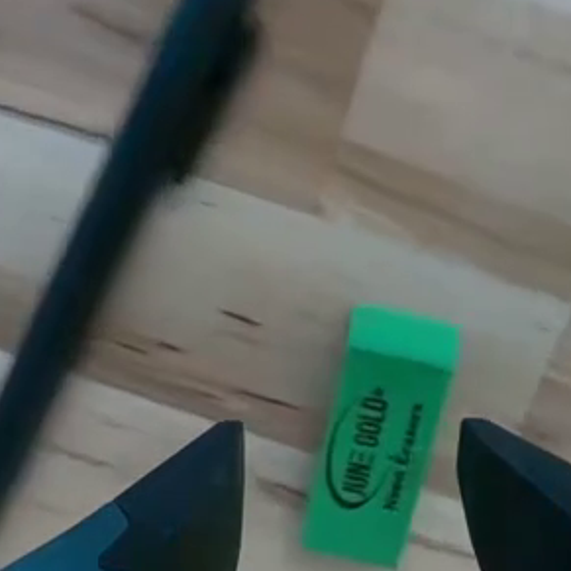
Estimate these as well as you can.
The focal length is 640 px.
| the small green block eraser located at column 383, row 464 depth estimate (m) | 0.12 |
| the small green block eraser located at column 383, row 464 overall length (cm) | 5 |
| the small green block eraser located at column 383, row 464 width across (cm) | 2 |
